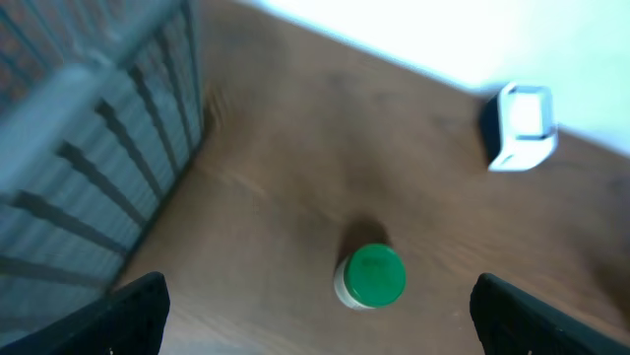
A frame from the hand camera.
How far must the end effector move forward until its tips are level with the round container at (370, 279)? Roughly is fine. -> 8 inches
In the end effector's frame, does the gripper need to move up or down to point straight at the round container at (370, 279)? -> Down
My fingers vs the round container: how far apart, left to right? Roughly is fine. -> Right by 2 inches
